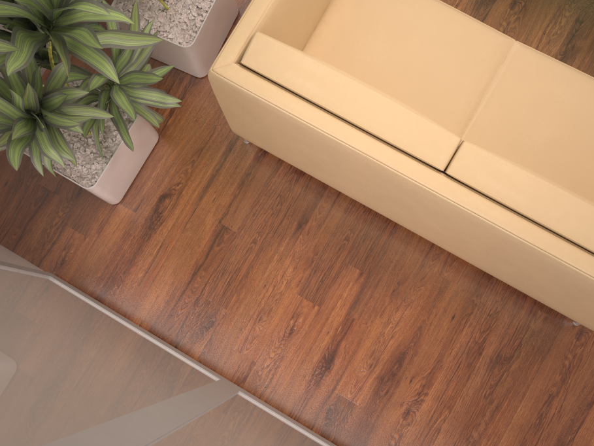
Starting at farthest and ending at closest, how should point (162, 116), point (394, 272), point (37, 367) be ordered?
1. point (162, 116)
2. point (394, 272)
3. point (37, 367)

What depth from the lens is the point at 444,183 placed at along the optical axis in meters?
1.94

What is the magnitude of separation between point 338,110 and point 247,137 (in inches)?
28.1

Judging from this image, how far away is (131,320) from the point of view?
2.71 meters

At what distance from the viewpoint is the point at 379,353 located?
8.57 ft

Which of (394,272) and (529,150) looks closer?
(529,150)

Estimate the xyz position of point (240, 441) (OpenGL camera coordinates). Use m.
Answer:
(-0.17, -0.66, -1.71)

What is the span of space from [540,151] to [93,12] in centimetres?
173

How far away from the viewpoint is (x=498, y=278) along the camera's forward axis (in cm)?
246

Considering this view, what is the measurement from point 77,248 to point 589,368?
2449mm

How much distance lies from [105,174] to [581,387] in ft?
7.60

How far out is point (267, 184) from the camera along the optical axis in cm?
280

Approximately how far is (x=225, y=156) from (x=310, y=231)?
56cm

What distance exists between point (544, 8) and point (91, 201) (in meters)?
2.40

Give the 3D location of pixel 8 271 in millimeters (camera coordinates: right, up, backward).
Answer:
(-1134, -190, -2266)

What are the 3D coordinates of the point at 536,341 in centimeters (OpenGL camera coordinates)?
(109, -54, -258)

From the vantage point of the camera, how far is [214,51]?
289cm

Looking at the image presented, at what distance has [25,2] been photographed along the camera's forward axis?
4.84 feet

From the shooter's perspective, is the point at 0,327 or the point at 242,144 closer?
the point at 0,327

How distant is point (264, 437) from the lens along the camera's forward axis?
194 cm

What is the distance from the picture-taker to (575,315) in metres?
2.33

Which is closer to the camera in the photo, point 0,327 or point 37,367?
point 37,367

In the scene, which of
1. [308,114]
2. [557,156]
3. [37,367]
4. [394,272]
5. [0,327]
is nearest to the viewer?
[37,367]
